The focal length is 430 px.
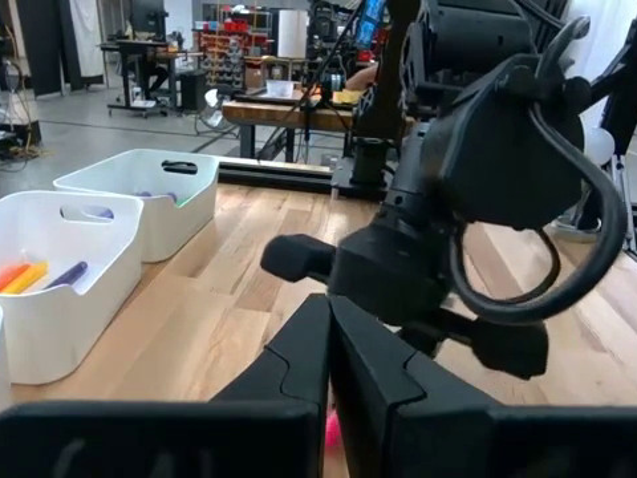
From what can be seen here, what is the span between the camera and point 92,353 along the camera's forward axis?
1.095ft

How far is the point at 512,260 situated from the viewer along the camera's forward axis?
562 millimetres

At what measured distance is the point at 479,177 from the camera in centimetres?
20.8

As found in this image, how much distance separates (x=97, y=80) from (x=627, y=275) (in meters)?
5.321

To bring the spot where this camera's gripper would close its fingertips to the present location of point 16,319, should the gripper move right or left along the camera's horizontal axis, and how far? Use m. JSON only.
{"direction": "left", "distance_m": 0.200}

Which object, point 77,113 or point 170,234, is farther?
point 77,113

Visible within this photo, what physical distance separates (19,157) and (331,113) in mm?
3032

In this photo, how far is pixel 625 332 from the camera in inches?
16.98

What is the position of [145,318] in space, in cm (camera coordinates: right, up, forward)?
(-15.9, -7.2, 38.4)

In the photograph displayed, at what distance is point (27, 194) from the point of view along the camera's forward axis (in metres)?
0.420

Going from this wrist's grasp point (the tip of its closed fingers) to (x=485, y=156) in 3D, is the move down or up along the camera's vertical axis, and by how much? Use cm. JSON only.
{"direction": "up", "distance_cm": 6.0}

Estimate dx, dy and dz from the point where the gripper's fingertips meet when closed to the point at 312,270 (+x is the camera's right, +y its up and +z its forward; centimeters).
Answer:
(-0.8, 0.1, 16.0)

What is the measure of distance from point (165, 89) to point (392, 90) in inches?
184.51

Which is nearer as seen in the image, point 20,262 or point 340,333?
point 340,333

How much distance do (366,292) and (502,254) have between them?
0.416m

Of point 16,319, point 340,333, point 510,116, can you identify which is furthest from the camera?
point 16,319

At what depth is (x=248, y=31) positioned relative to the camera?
13.137 feet

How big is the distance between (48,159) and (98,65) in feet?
5.962

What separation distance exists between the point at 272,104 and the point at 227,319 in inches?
60.23

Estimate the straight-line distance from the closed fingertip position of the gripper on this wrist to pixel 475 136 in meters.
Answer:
0.138

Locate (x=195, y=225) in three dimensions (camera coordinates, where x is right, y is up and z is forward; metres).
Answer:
(-0.158, 0.018, 0.545)

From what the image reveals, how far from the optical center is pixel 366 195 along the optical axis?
73.0cm

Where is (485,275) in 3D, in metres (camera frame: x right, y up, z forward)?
(0.196, -0.043, 0.517)

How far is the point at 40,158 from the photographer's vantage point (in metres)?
3.392

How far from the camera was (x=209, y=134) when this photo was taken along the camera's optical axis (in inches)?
167.93

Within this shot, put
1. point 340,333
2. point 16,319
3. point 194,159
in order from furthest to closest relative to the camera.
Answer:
point 194,159, point 16,319, point 340,333

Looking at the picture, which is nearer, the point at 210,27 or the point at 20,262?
the point at 20,262
